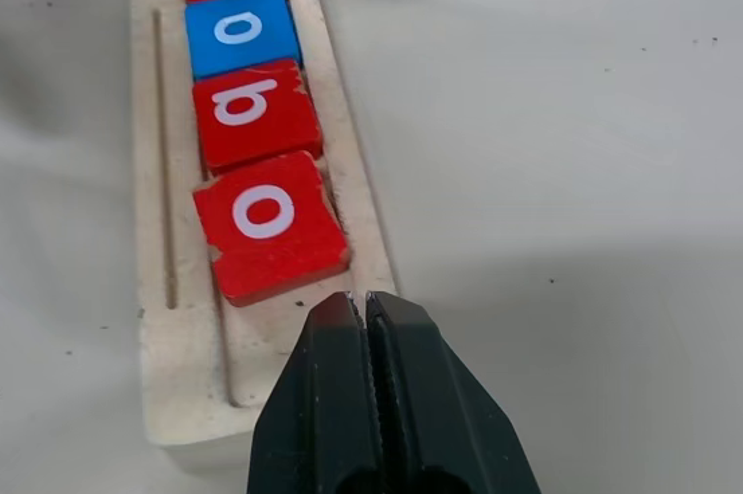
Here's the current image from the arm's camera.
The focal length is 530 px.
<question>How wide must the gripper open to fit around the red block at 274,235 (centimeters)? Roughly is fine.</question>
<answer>3cm</answer>
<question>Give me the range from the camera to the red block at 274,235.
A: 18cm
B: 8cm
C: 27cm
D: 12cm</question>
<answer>D: 12cm</answer>
